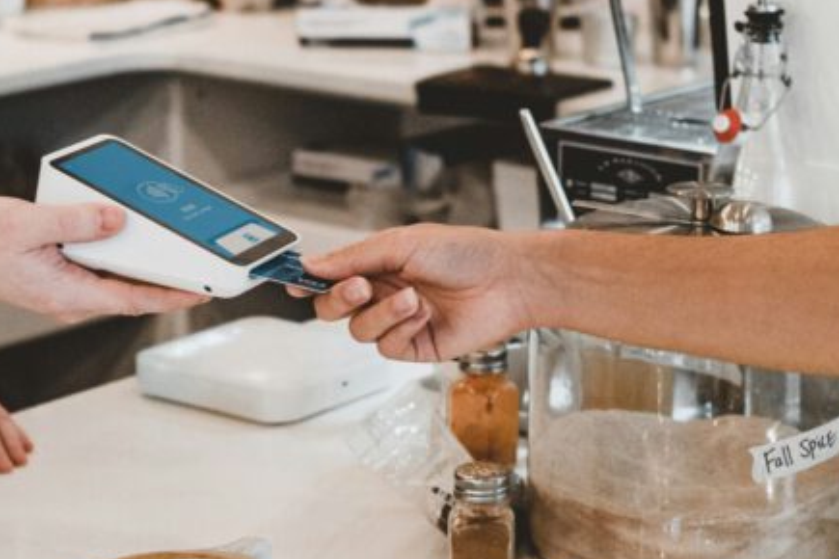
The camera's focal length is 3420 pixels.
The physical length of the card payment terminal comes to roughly 0.2 m.
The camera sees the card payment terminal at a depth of 1.9 m.
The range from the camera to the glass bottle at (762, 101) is 2.4 m.
